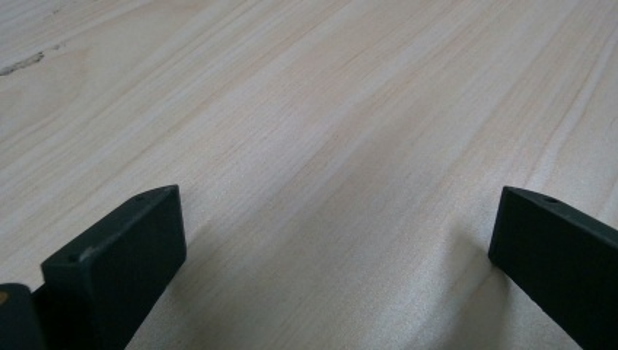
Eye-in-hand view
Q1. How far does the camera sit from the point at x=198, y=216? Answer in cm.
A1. Roughly 10.4 centimetres.

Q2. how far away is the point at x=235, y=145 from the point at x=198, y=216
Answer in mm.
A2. Roughly 29 millimetres.

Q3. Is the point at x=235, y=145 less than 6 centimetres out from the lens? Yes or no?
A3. No.

